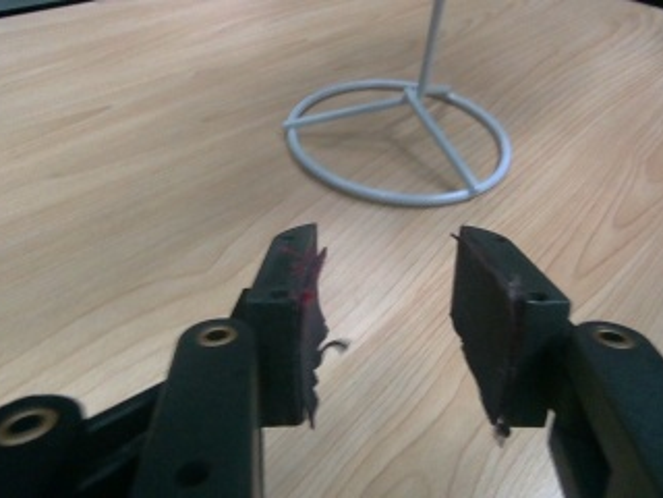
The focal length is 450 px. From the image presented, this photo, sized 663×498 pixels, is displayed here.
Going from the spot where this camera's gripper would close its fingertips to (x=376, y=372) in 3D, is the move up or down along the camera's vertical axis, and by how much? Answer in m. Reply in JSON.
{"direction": "down", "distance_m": 0.038}

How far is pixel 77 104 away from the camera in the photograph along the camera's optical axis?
0.961 feet

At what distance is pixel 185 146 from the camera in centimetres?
26.4

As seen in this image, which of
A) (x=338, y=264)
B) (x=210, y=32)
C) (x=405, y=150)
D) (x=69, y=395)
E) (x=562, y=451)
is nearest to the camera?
(x=562, y=451)

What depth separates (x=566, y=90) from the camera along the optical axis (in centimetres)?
34.0

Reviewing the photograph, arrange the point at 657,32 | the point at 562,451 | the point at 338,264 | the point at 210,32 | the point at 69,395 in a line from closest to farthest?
the point at 562,451, the point at 69,395, the point at 338,264, the point at 210,32, the point at 657,32

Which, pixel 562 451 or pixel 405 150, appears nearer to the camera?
pixel 562 451

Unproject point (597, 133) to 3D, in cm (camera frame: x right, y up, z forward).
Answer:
(18.0, 7.8, 29.6)

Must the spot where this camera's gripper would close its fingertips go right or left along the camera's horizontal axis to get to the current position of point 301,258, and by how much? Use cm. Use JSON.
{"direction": "left", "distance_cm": 1.9}

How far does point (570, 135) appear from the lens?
292 millimetres

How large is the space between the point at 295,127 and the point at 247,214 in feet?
0.26

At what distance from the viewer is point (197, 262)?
0.20 metres

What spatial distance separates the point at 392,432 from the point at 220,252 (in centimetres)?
10.8

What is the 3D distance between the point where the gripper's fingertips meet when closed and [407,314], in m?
0.08

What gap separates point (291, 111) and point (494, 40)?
0.23 meters

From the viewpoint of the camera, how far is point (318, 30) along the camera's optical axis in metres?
0.40

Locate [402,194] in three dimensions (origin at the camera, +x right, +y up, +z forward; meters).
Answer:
(0.037, 0.029, 0.235)

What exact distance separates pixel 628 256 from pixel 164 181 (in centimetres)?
23.8

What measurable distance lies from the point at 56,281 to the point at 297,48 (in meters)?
0.27

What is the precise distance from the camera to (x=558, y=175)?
0.26 metres

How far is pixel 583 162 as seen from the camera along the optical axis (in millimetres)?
270

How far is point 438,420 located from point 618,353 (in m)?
0.10

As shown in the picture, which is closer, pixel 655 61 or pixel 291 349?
pixel 291 349

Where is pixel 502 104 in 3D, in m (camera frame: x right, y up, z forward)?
(0.123, 0.103, 0.319)

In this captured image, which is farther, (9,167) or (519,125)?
(519,125)

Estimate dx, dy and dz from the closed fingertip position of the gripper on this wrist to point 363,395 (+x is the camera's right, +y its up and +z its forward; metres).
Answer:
(-0.002, -0.044, 0.046)

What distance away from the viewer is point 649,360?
6.4 cm
